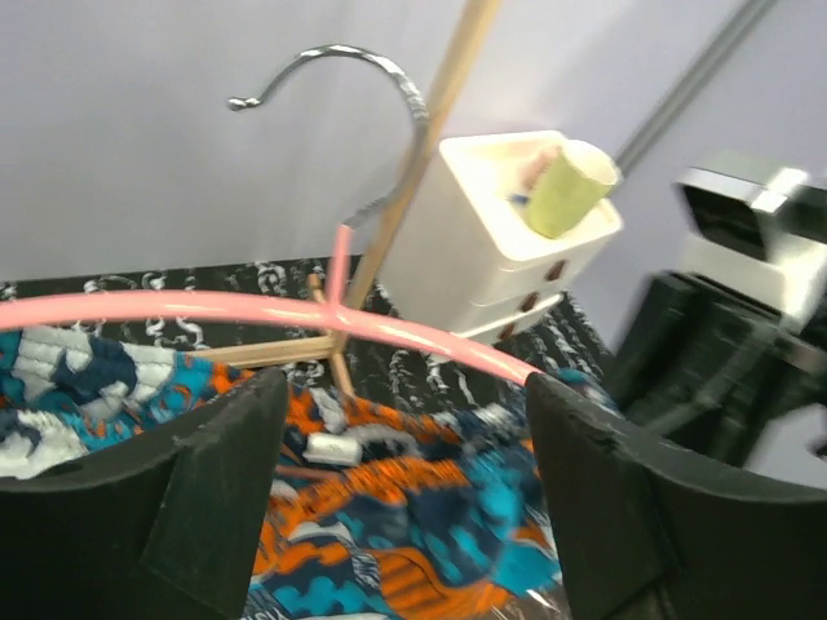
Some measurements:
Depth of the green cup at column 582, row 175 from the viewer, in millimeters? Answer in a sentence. Seen from the camera, the green cup at column 582, row 175 lies at a depth of 607 mm.
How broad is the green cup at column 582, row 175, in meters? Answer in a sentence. A grasp on the green cup at column 582, row 175 requires a jaw opening of about 0.077 m.
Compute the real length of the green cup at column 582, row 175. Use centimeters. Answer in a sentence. The object referred to as the green cup at column 582, row 175 is roughly 13.4 cm long.
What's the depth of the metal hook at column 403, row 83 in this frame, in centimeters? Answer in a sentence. Looking through the camera, the metal hook at column 403, row 83 is about 61.1 cm away.
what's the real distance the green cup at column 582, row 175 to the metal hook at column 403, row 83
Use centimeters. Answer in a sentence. The vector from the green cup at column 582, row 175 to the metal hook at column 403, row 83 has a length of 24.4 cm.
